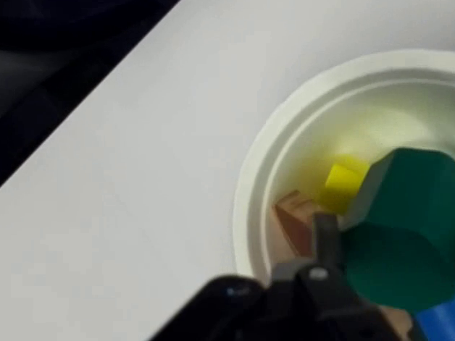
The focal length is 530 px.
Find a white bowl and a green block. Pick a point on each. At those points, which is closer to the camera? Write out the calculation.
White bowl: pixel (440, 101), depth ≈ 22.1 cm
Green block: pixel (408, 213), depth ≈ 16.0 cm
Comparison: 16.0 < 22.1
Closer: green block
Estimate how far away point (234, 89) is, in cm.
29.7
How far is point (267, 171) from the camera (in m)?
0.235
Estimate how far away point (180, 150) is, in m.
0.316
